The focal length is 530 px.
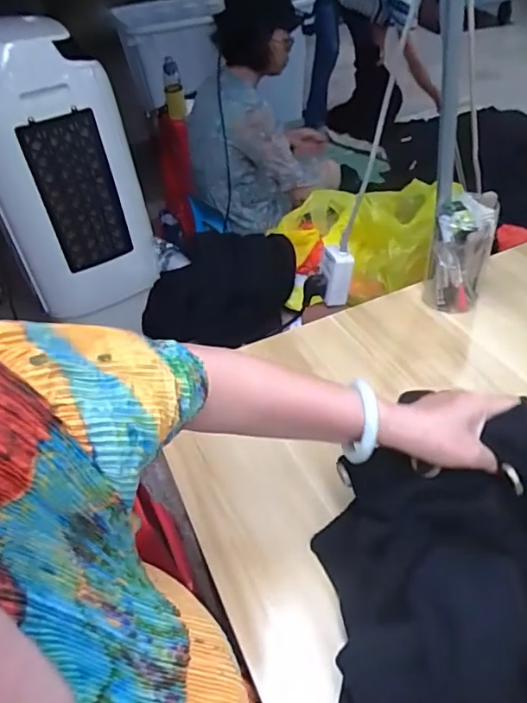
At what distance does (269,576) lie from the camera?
507 mm

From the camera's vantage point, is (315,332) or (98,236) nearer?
(315,332)

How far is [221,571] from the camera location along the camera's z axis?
1.707ft

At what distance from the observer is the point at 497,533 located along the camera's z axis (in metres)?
0.431

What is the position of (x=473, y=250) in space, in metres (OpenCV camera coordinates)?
(0.285, -0.136, 0.715)

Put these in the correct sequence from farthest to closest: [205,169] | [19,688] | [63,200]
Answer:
[205,169] → [63,200] → [19,688]

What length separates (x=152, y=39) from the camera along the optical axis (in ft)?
8.006

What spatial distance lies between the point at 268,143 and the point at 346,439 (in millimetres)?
1268

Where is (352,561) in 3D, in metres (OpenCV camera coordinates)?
(0.078, 0.186, 0.465)

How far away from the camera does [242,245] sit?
110.9cm

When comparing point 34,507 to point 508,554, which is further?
point 508,554

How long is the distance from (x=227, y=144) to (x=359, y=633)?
56.89 inches

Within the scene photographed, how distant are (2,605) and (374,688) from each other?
281 mm

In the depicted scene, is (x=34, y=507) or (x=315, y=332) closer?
(x=34, y=507)

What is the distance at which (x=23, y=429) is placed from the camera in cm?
23.1

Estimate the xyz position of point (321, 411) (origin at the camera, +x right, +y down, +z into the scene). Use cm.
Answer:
(4.8, 5.0, 43.7)

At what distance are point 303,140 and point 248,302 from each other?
111.8 centimetres

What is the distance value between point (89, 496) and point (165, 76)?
217.3 centimetres

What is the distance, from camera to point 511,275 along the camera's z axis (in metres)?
0.830

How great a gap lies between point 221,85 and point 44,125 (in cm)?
52.5

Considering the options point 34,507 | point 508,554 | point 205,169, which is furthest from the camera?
point 205,169

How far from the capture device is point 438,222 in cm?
71.6

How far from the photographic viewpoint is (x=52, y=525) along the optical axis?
23.4 cm
